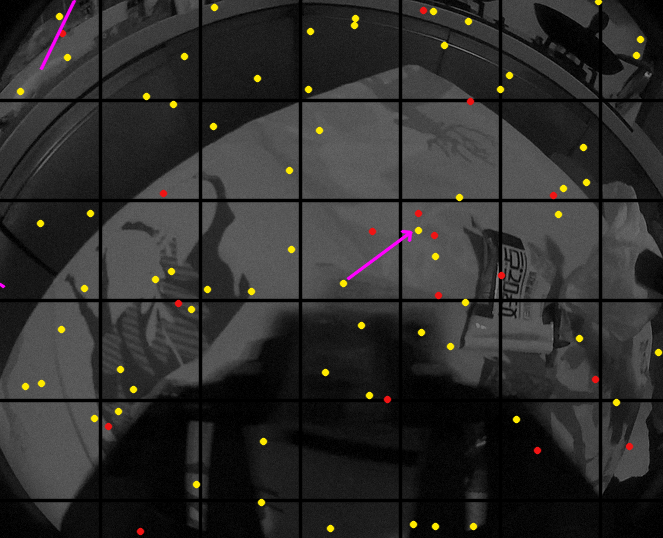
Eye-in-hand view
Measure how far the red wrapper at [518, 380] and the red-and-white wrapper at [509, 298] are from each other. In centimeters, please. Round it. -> ~6cm.
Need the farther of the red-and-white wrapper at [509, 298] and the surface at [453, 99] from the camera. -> The surface at [453, 99].
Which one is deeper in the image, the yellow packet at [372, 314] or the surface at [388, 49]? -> The surface at [388, 49].
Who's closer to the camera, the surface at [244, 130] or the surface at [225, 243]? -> The surface at [225, 243].
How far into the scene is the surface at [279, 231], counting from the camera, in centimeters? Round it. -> ~16cm.
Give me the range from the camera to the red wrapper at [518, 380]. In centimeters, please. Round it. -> ~12cm.
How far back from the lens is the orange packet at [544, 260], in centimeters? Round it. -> ~13cm.
